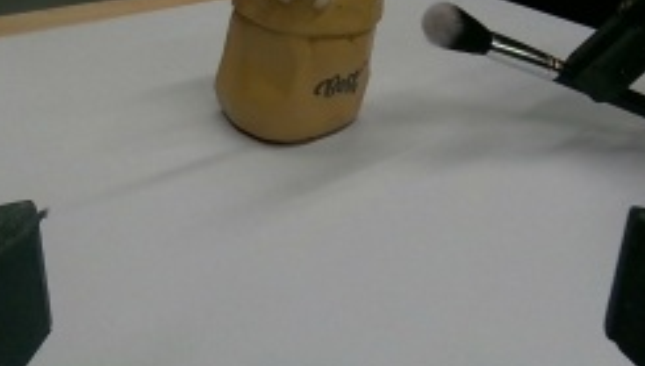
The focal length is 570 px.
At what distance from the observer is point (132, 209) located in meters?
0.24

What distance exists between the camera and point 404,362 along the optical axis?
19.4 cm

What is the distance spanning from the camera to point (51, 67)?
343 mm

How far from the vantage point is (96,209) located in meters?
0.23

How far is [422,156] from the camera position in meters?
0.31

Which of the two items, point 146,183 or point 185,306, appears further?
point 146,183

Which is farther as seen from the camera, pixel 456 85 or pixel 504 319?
pixel 456 85

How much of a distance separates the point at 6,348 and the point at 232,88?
0.23 metres

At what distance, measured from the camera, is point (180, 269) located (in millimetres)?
213

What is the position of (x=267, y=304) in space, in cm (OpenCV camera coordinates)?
(-2.0, 4.4, 20.6)

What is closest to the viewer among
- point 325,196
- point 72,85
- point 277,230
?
point 277,230

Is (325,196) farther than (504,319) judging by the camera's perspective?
Yes

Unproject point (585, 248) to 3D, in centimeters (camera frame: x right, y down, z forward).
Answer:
(11.7, 3.0, 26.7)

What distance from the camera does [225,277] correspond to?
8.42 inches

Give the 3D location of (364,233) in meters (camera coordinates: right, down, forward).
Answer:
(0.018, 0.022, 0.251)

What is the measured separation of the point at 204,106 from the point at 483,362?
0.21 meters

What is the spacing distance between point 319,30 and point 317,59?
0.55 inches

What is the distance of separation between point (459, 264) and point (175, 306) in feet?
0.39

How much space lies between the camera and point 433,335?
0.21 m

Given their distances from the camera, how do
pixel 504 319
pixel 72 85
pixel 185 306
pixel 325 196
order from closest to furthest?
pixel 185 306 → pixel 504 319 → pixel 325 196 → pixel 72 85

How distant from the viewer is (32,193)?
23.7cm

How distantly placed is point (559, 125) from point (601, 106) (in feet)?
0.18

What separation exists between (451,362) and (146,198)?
14.2 cm
